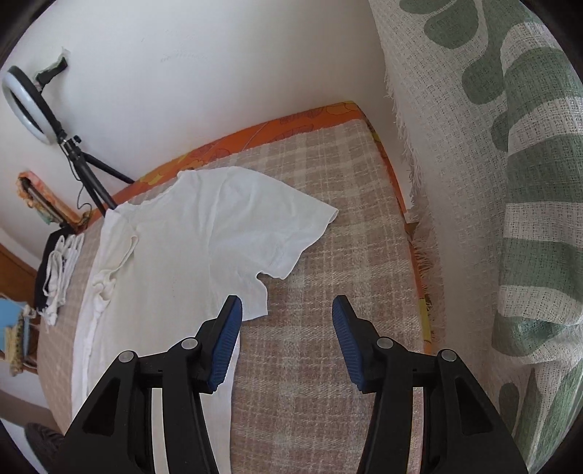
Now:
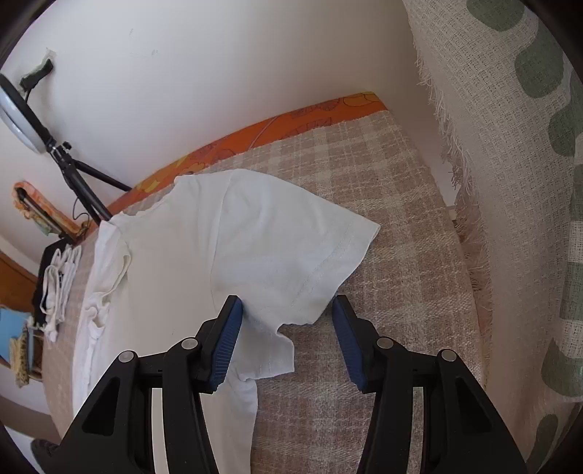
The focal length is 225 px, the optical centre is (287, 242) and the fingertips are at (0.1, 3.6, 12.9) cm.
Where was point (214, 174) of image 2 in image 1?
[213, 170]
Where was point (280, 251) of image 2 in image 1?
[262, 228]
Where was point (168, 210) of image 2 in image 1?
[171, 199]
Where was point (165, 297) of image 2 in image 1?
[168, 269]
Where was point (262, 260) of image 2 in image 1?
[248, 235]
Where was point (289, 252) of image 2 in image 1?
[268, 228]
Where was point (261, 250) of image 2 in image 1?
[248, 228]
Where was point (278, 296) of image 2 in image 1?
[259, 260]
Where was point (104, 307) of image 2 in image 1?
[110, 283]
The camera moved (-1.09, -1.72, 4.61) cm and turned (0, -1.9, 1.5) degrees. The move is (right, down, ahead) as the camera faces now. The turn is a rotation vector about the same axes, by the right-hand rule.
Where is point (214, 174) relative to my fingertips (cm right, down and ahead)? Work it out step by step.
Same point in image 1: (213, 170)
Lens distortion: small
With the camera's turn undone = (213, 170) rotated by (0, 1.9, -1.5) degrees = (219, 173)
Disparity in x = 219 − 214 = 5 px, too small to triangulate
Depth by eye ≈ 23.2 cm
Right of the camera ≈ -8.1 cm
Down from the camera ≈ -7.5 cm
Offset = (right, down, depth) − fingertips = (-8.1, -7.5, 23.2) − (0.1, 3.6, 12.9) = (-8.2, -11.1, 10.3) cm
Is that point where the fingertips would close? no
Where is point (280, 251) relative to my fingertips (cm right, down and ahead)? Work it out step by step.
Same point in image 1: (262, 228)
Lens distortion: small
With the camera's turn undone = (262, 228) rotated by (0, 1.9, -1.5) degrees = (269, 229)
Disparity in y = 229 − 251 = -22 px
Pixels from centre = 229 − 242 = -13 px
Depth = (focal length × move down − pixels from centre × move ahead) ÷ disparity = (225 × (-1.72) − (-13) × 4.61) ÷ (-22) = (-387 − (-59.93)) ÷ (-22) = -327.07 ÷ (-22) = 14.9 cm
Right of the camera = (x − centre x) × depth ÷ focal length = (280 − 287) × 14.9 ÷ 225 = -0.5 cm
Down from the camera = (y − centre y) × depth ÷ focal length = (251 − 242) × 14.9 ÷ 225 = 0.6 cm
Offset = (right, down, depth) − fingertips = (-0.5, 0.6, 14.9) − (0.1, 3.6, 12.9) = (-0.6, -3.0, 2.0) cm
Is that point where the fingertips would close? no
